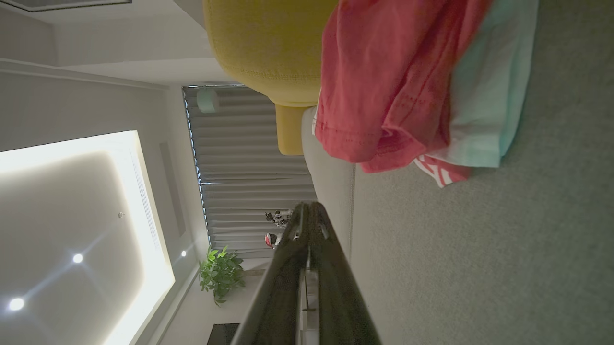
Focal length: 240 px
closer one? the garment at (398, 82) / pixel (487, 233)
garment at (398, 82)
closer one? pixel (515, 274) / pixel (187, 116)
pixel (515, 274)
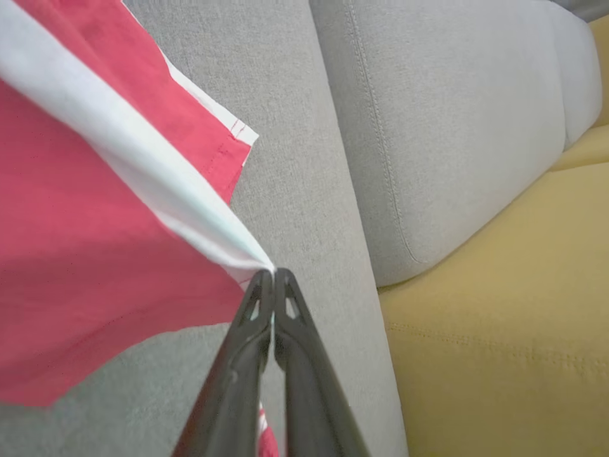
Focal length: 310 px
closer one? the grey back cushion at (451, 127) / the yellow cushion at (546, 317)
yellow cushion
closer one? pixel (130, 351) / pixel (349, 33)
pixel (130, 351)
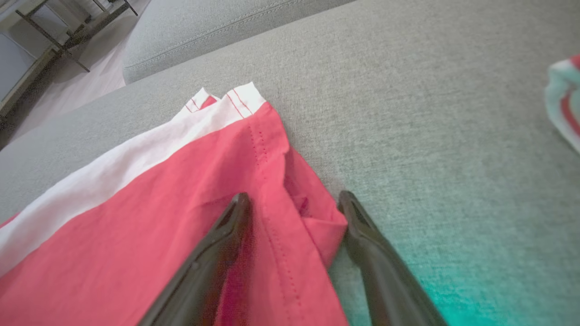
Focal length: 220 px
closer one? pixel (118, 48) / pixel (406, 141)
pixel (406, 141)
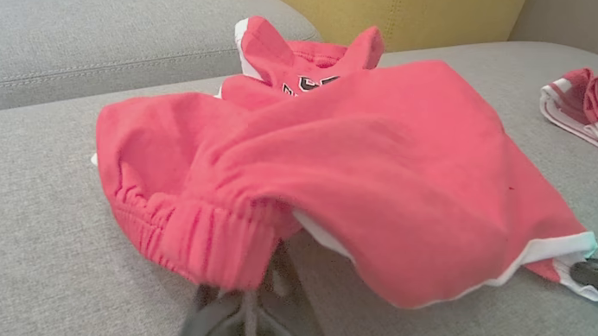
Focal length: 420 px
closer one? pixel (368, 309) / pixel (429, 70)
pixel (368, 309)
